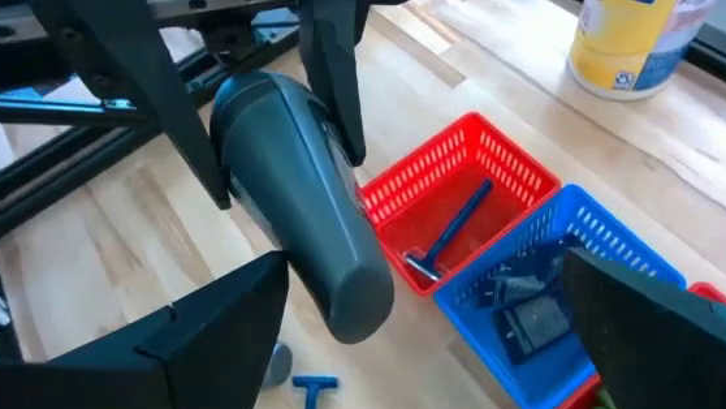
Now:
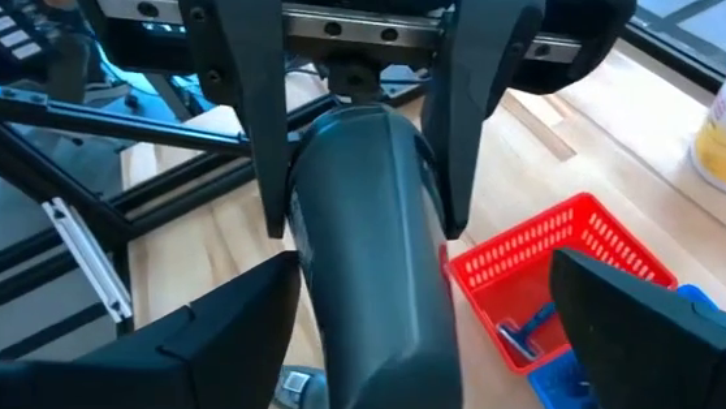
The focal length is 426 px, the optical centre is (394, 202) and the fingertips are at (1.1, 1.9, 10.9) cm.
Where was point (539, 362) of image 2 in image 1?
[443, 280]
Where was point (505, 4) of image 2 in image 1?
out of view
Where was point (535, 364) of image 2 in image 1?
[439, 282]
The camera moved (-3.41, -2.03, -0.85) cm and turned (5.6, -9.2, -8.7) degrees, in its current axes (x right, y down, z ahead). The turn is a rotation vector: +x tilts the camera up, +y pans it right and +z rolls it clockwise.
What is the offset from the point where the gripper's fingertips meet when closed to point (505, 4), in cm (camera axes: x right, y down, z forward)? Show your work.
Same point in image 1: out of view, so can't triangulate
Depth by eye ≈ 13.1 cm
Right of the camera = (x − centre x) × depth ÷ focal length = (505 − 394) × 13.1 ÷ 426 = 3.4 cm
Down from the camera = (y − centre y) × depth ÷ focal length = (4 − 202) × 13.1 ÷ 426 = -6.1 cm
From the fingertips = (right, down, depth) − fingertips = (3.4, -6.1, 13.1) − (1.1, 1.9, 10.9) = (2.3, -8.0, 2.2) cm
If I closed now, would that point be between the fingertips? no
